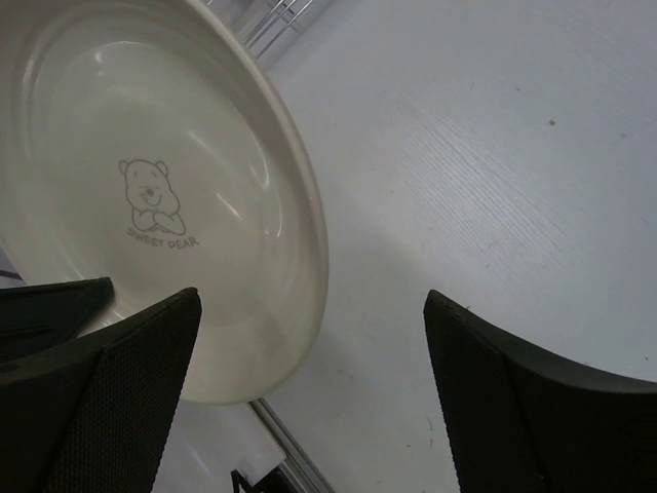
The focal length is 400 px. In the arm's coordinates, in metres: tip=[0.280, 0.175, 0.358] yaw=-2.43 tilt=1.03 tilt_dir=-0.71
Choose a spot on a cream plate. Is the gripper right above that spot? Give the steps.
Cream plate: at (156, 172)
Where the gripper would land: (311, 297)
Offset right in the image ≈ -0.072 m
Offset up in the image ≈ 0.054 m
Image right, in the arm's axes = (cos(yaw), sin(yaw)) = (cos(-2.43), sin(-2.43)) = (-0.757, -0.653)
Image up, in the arm's axes = (-sin(yaw), cos(yaw)) = (0.653, -0.757)
Move = offset right × image right + offset up × image up = -0.072 × (-0.757, -0.653) + 0.054 × (0.653, -0.757) = (0.090, 0.006) m
New position = tip + move = (0.280, 0.175) + (0.090, 0.006) = (0.370, 0.181) m
Distance to move = √(0.090² + 0.006²) = 0.090 m
Lined up (within 0.02 m)? 0.090 ≥ 0.02, so no
